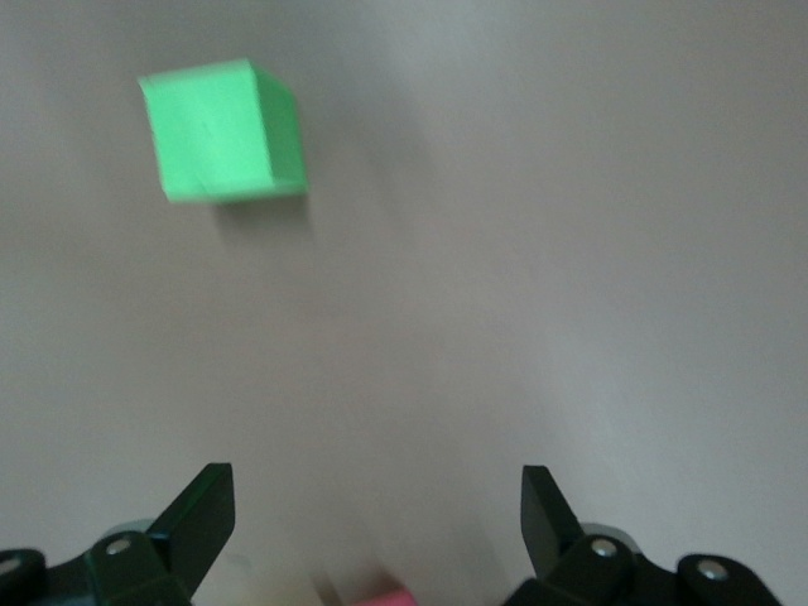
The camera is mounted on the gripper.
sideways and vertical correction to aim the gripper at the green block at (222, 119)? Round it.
left: 9 cm, up: 15 cm
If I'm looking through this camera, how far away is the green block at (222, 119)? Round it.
about 25 cm
